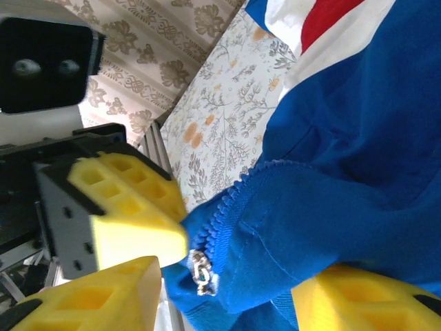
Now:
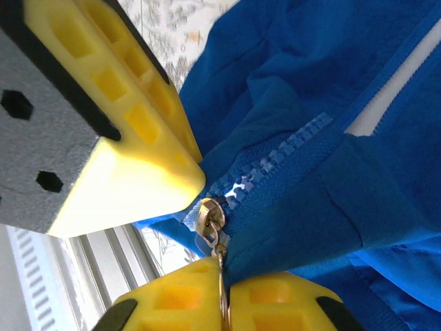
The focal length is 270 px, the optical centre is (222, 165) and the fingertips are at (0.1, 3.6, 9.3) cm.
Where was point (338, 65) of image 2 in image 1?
[395, 137]
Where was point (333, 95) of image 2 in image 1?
[404, 173]
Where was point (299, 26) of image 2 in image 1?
[342, 105]
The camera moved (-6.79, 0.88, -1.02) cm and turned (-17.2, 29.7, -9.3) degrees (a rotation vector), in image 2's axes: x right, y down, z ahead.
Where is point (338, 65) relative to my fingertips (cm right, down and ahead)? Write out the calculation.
Match in image 1: (395, 137)
Lens distortion: small
Corrected for the turn = (395, 137) rotated by (17.2, -29.7, 9.3) degrees = (248, 76)
Disparity in x = 248 - 338 = -90 px
Pixels from centre = 248 - 222 = 26 px
Depth = (focal length * move right - pixels from centre * move ahead) / disparity = (270 * (-6.79) - 26 * (-1.02)) / (-90) = (-1833.3 - (-26.52)) / (-90) = -1806.78 / (-90) = 20.1 cm
Right of the camera = (x - centre x) * depth / focal length = (338 - 222) * 20.1 / 270 = 8.6 cm
Down from the camera = (y - centre y) * depth / focal length = (65 - 165) * 20.1 / 270 = -7.4 cm
From the fingertips = (right, down, depth) - fingertips = (8.6, -7.4, 20.1) - (0.1, 3.6, 9.3) = (8.5, -11.0, 10.8) cm
Between the fingers? no
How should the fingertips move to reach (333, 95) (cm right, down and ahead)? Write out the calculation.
Match in image 1: (404, 173)
Lens distortion: small
Corrected for the turn = (404, 173) rotated by (17.2, -29.7, 9.3) degrees = (247, 109)
Disparity in x = 247 - 333 = -86 px
Pixels from centre = 247 - 222 = 25 px
Depth = (focal length * move right - pixels from centre * move ahead) / disparity = (270 * (-6.79) - 25 * (-1.02)) / (-86) = (-1833.3 - (-25.5)) / (-86) = -1807.8 / (-86) = 21.0 cm
Right of the camera = (x - centre x) * depth / focal length = (333 - 222) * 21.0 / 270 = 8.6 cm
Down from the camera = (y - centre y) * depth / focal length = (95 - 165) * 21.0 / 270 = -5.4 cm
From the fingertips = (right, down, depth) - fingertips = (8.6, -5.4, 21.0) - (0.1, 3.6, 9.3) = (8.5, -9.0, 11.7) cm
Between the fingers? no
